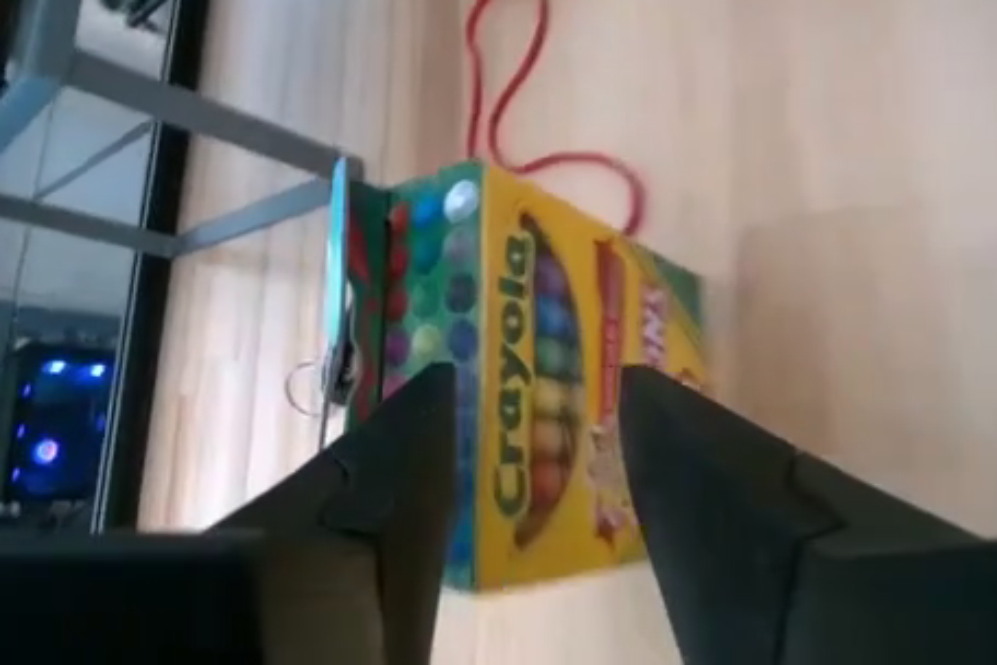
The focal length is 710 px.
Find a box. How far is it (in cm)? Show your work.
Location: (532, 300)
Edge pixels: (520, 180), (556, 576)
Size in the image = √((556 − 520)² + (576 − 180)²) = 398 px
Physical size ≈ 7.0 cm
Depth = focal length × physical size / size in the image = 710 × 7.0 / 398 = 12.5 cm
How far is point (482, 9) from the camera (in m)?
0.28
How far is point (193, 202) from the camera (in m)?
0.46
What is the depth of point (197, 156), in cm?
46.8
